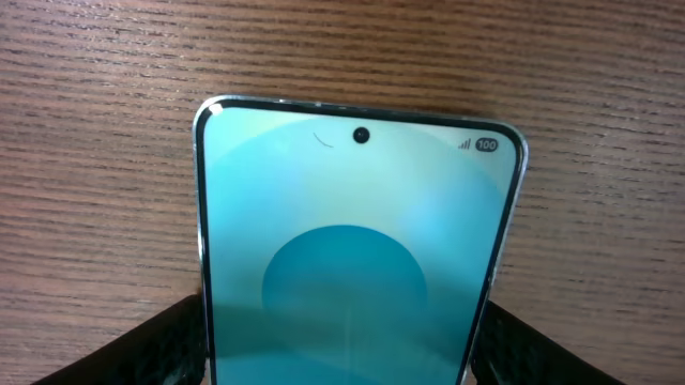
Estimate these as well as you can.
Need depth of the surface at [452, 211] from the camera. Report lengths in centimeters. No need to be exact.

8cm

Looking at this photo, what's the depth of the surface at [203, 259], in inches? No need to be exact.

3in

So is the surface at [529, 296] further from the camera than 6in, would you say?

no

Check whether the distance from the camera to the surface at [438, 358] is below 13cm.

yes

